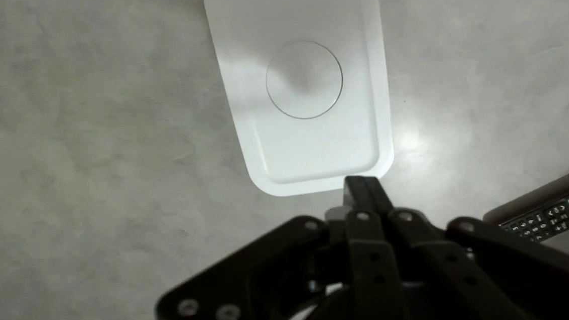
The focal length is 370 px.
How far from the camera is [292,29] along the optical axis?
23.7 cm

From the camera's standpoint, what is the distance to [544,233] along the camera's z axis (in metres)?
0.411

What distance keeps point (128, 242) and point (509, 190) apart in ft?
1.630

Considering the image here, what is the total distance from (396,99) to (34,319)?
648mm

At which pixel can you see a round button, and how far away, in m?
(304, 79), 0.243 m

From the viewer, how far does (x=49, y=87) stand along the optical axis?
1.489 ft

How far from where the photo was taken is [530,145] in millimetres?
403

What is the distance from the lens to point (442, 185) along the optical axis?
433 millimetres

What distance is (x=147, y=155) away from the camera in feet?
1.543

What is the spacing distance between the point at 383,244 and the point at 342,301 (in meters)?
0.021

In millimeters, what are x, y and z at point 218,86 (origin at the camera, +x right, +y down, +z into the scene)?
(-75, -84, 426)

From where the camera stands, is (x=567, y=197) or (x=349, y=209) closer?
(x=349, y=209)

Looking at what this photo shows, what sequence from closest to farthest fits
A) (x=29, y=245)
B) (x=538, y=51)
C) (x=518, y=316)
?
(x=518, y=316), (x=538, y=51), (x=29, y=245)

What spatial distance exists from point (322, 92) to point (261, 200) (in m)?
0.254

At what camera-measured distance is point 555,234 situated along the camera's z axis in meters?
0.412

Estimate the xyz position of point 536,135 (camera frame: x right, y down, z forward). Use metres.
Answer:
(0.278, -0.027, 0.398)

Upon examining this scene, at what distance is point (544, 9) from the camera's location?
353mm

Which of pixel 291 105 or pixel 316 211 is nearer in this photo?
pixel 291 105
